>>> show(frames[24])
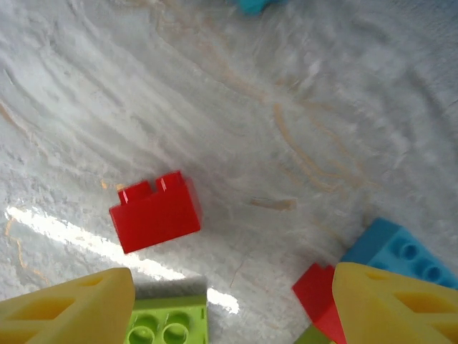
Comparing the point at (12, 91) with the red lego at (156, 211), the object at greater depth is the point at (12, 91).
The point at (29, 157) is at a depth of 13.2cm.
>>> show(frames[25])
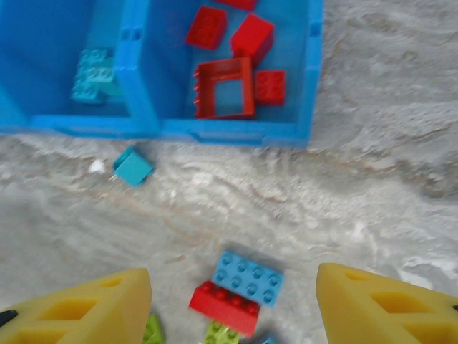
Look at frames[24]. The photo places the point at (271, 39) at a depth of 13.6cm.
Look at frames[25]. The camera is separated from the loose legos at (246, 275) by 26.7cm.
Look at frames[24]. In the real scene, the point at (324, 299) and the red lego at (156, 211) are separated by 8.3cm, point to point.
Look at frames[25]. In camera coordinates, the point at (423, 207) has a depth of 26.8cm.
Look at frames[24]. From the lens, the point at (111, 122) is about 13.4cm away.
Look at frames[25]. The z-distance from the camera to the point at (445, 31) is 29.5cm.
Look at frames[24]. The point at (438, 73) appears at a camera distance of 14.4cm.
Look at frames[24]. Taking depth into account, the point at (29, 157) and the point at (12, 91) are 3.1cm apart.
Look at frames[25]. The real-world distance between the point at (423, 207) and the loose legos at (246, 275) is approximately 18.4cm.
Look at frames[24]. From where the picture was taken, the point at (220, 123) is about 13.8cm away.
